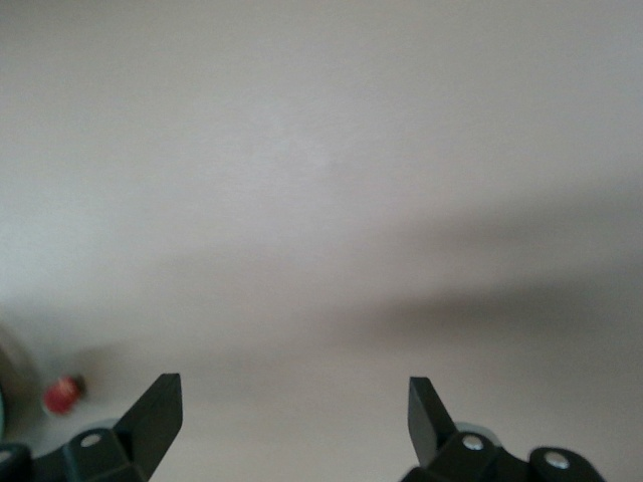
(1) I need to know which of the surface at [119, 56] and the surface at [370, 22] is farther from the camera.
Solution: surface at [119, 56]
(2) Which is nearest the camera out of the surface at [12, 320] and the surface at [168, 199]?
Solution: surface at [168, 199]
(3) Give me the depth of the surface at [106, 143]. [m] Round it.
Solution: 0.35
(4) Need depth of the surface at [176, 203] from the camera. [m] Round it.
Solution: 0.34
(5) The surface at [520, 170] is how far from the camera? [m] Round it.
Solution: 0.28
